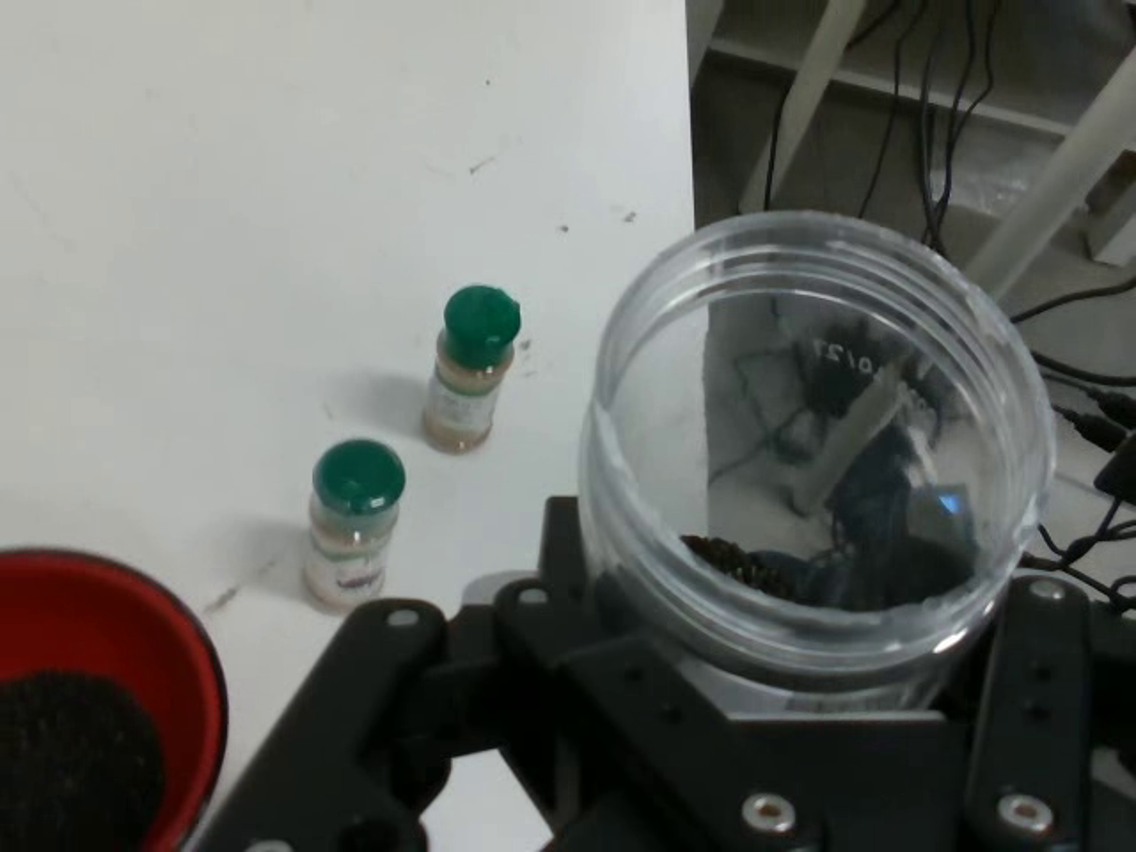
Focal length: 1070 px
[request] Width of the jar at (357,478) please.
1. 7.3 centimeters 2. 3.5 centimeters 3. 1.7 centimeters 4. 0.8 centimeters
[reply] 2. 3.5 centimeters
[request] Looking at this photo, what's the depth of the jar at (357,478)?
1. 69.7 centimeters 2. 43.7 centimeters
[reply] 2. 43.7 centimeters
